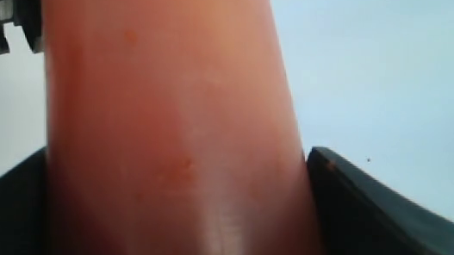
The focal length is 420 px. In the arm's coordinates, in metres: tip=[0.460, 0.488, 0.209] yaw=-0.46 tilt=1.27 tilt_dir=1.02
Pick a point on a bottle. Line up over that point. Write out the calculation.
Bottle: at (163, 89)
Going straight down, the gripper lands at: (184, 199)
Error right in the picture ~ -0.019 m
Error up in the picture ~ -0.003 m
Picture right, in the arm's axes = (cos(yaw), sin(yaw)) = (cos(-0.46), sin(-0.46)) = (0.896, -0.444)
Picture up, in the arm's axes = (-sin(yaw), cos(yaw)) = (0.444, 0.896)
Move = error right * picture right + error up * picture up = -0.019 * (0.896, -0.444) + (-0.003) * (0.444, 0.896) = (-0.018, 0.006) m
Goal = tip + move = (0.460, 0.488) + (-0.018, 0.006) = (0.442, 0.494) m
Length of the move = sqrt((-0.018)**2 + 0.006**2) = 0.019 m
Lined up before moving (within 0.02 m)? 0.019 < 0.02, so yes
